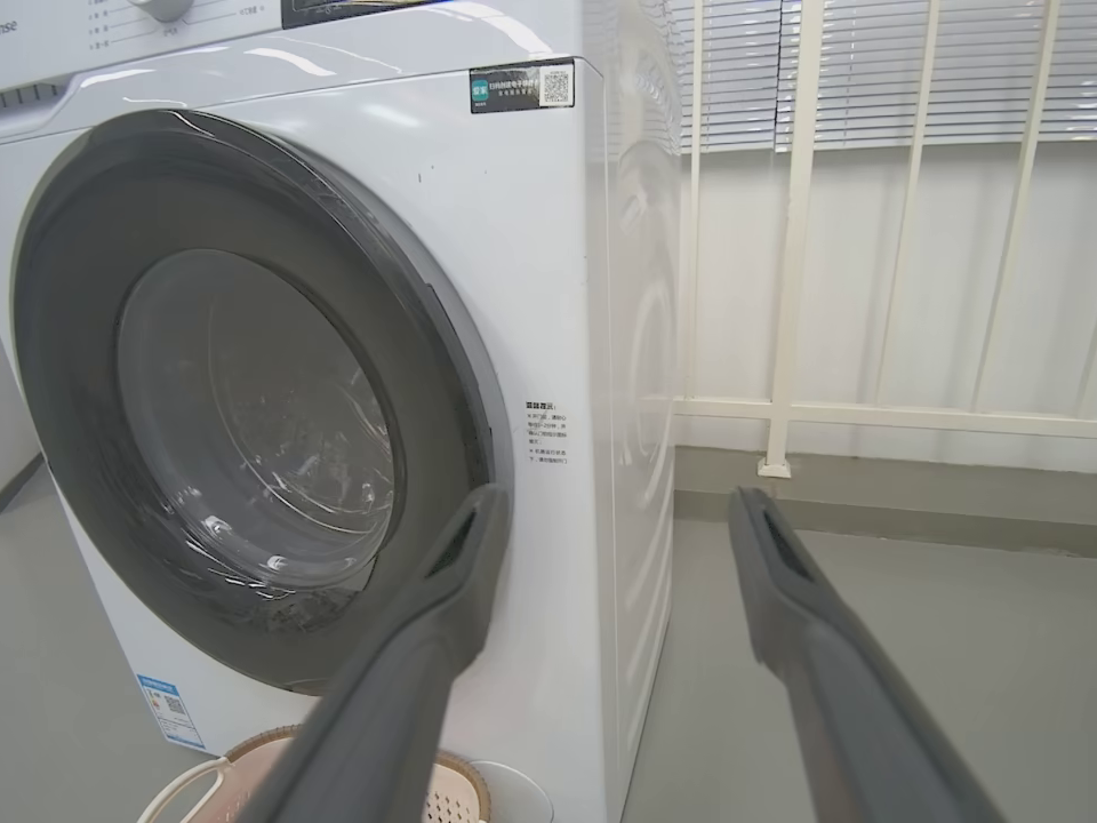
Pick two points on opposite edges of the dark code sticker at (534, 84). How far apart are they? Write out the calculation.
Real span ≈ 6.3 cm
Edge pixels: (469, 89), (573, 82)
Span in pixels = √((573 − 469)² + (89 − 82)²) = 104 px
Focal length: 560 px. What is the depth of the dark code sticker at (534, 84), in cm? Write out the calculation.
Distance from the camera = focal length × real span / span in pixels = 560 × 6.3 / 104 = 33.9 cm
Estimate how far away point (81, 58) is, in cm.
38.9
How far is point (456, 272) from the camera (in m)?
0.37
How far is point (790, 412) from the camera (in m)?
1.25
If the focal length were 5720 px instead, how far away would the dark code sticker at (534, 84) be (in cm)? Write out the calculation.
Distance from the camera = focal length × real span / span in pixels = 5720 × 6.3 / 104 = 346.5 cm
